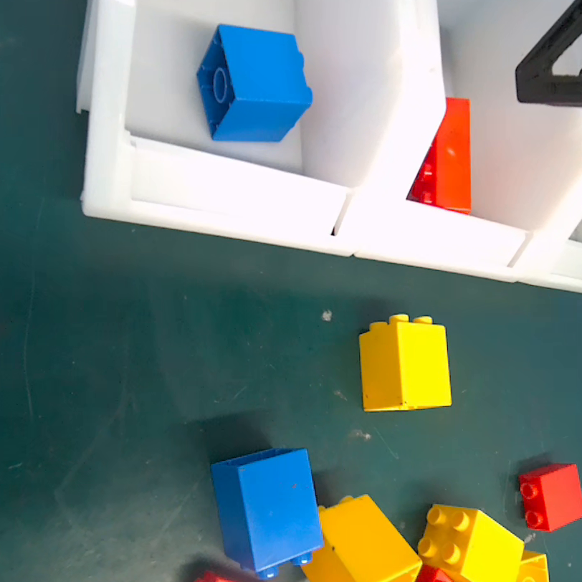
Is it accurate to tell a viewer of this photo that the yellow lego located at (361, 573) sits on the left side of the yellow cube located at (466, 542)? Answer: yes
Would a robot be mistaken if it reported that the yellow lego located at (361, 573) appears right of the blue lego located at (256, 94) in the camera image? Answer: no
Is there more horizontal room between the yellow cube located at (466, 542) and the right edge of the photo than between it and the left edge? Answer: no
